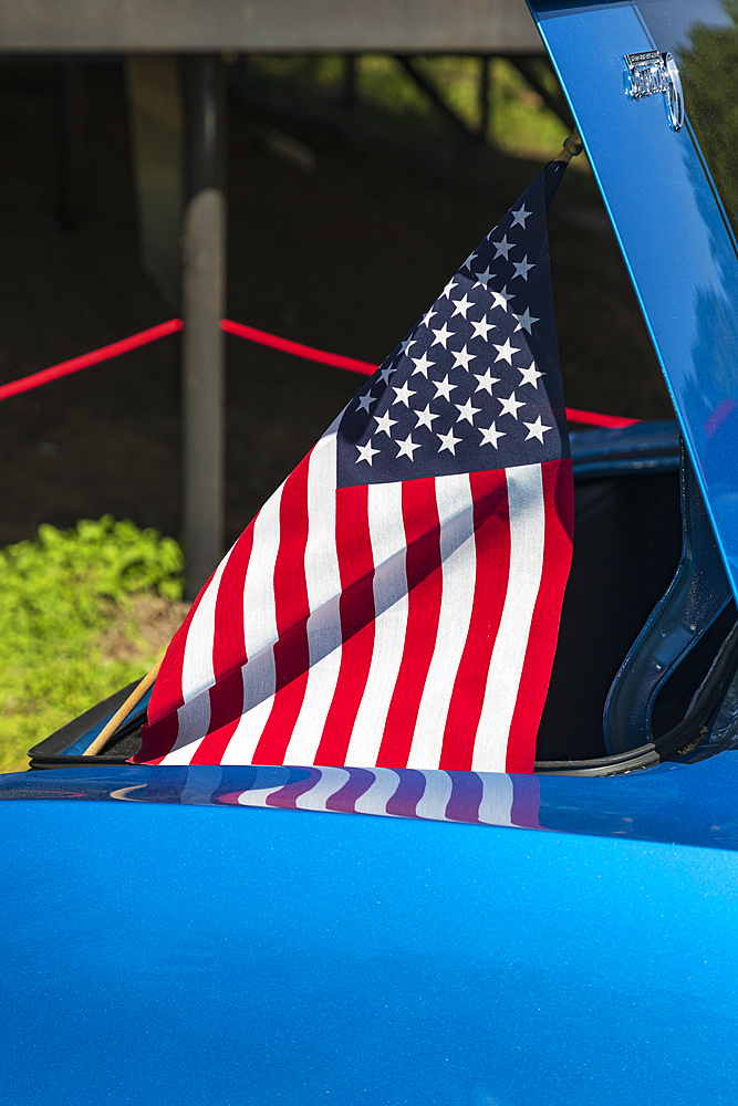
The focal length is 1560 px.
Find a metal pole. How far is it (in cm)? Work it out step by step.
Location: (204, 316)
Edge pixels: (195, 595), (204, 55)
Apparent size = √((204 - 195)² + (595 - 55)²) = 540 px
True size ≈ 150.0 cm
Distance from the camera = focal length · true size / apparent size = 1560 · 150.0 / 540 = 433.3 cm
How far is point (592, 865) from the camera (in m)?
1.683
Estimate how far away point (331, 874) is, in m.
1.727
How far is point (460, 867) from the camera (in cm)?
170.4
